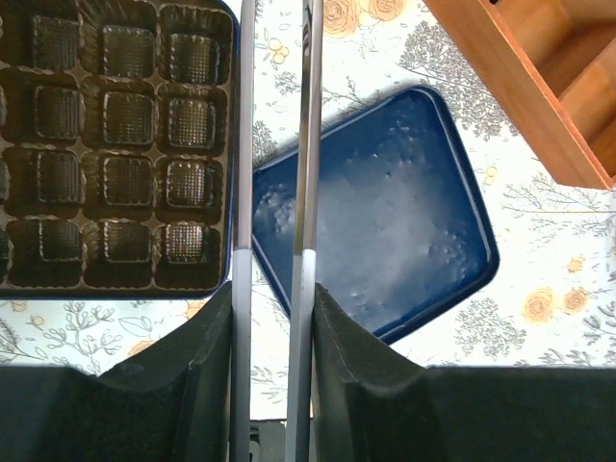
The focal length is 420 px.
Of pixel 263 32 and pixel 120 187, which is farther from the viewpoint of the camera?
pixel 263 32

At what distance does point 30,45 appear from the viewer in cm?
23.9

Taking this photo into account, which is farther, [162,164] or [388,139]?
[388,139]

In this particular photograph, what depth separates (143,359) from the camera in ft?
0.254

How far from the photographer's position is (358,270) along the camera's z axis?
34.7cm

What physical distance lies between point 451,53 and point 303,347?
301mm

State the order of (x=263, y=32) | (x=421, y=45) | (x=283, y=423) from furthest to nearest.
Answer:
(x=283, y=423)
(x=421, y=45)
(x=263, y=32)

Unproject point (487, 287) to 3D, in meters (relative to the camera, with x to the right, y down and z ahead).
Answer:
(0.164, 0.052, 0.388)

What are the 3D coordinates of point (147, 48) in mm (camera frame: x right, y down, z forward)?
(-101, -115, 253)

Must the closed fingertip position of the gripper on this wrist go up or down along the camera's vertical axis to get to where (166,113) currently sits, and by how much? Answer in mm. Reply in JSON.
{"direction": "up", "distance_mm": 94}

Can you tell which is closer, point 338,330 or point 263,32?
point 338,330

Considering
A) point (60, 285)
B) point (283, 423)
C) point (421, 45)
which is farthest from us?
point (283, 423)

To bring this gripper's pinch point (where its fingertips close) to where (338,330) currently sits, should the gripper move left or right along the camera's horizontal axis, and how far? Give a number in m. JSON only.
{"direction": "right", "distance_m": 0.019}

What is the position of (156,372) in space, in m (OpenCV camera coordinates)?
(-0.025, 0.024, 0.067)

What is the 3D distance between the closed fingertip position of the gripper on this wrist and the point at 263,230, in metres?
0.173

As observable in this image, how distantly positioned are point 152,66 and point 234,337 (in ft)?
0.689

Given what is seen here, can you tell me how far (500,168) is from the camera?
0.367 metres

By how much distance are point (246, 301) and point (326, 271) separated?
225mm

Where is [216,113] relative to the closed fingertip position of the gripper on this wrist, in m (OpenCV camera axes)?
(-0.047, -0.096, 0.114)

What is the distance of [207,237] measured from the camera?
0.879ft

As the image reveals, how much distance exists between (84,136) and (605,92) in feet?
1.366

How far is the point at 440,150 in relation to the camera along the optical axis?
344 millimetres

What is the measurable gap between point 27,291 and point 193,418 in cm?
22.9

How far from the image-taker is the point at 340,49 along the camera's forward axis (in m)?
0.309

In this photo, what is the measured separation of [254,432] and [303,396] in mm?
278

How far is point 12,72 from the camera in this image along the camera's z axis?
0.219 m

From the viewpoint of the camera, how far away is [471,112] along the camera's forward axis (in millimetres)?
348
